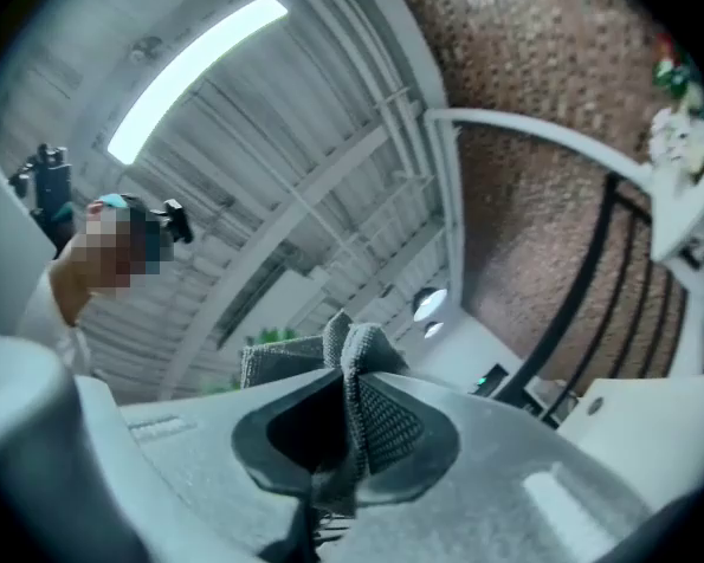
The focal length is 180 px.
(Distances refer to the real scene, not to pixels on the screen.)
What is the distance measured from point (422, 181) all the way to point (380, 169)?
20.42 inches

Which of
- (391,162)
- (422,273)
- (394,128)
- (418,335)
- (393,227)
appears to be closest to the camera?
(394,128)

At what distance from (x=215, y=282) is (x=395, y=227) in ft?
8.03

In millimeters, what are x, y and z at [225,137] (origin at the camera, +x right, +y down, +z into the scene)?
(-997, -1134, 1001)

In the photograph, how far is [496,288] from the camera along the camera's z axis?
282.1cm

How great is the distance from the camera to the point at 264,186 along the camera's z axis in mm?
1406

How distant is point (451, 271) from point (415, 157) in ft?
8.58

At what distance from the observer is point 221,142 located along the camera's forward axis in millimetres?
1009

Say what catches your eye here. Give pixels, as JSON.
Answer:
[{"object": "grey cloth", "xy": [367, 367]}]

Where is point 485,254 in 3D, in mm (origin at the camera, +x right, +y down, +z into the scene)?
(2141, -425, 2465)

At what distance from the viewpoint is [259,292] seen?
1.80 m

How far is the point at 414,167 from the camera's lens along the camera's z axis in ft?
5.76

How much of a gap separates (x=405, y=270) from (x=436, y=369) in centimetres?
344.2

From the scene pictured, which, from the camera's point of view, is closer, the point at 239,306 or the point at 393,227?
the point at 239,306

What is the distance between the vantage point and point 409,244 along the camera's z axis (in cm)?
288.6

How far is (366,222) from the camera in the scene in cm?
193.8

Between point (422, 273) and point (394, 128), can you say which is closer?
point (394, 128)

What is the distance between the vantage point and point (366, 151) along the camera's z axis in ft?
4.56
